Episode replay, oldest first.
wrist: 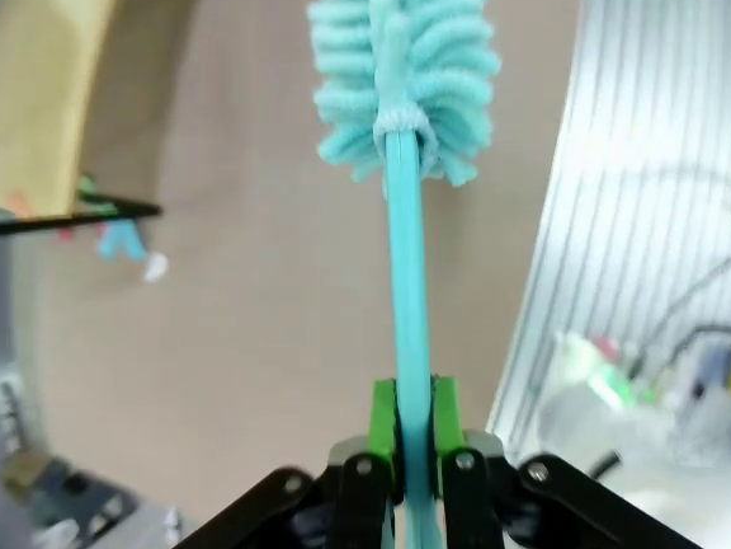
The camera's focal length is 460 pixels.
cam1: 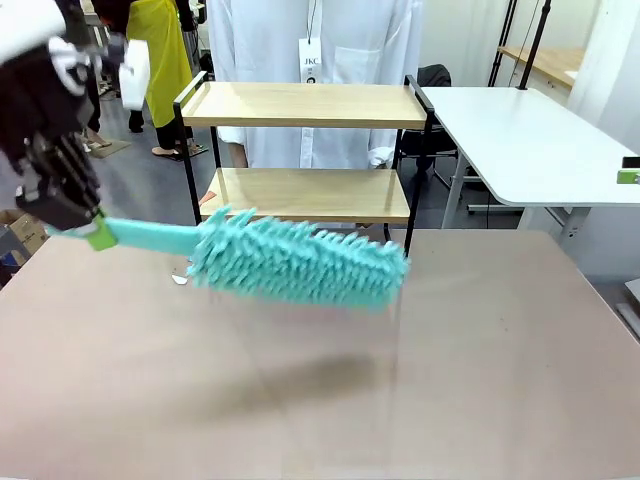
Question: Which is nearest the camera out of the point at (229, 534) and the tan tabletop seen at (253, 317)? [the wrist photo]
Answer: The point at (229, 534)

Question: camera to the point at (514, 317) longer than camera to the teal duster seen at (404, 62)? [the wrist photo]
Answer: Yes

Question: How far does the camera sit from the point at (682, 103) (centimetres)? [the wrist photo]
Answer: 50.7 centimeters

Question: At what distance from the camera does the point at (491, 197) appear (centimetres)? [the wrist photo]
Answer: 43.1 centimeters

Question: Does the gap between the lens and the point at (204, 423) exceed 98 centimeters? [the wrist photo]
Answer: No

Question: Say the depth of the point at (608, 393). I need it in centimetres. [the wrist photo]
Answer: 51.7 centimeters

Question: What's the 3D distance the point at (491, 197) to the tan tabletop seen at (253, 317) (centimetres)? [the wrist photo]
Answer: 27.4 centimeters

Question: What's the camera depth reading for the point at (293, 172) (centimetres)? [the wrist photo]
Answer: 45.0 centimeters

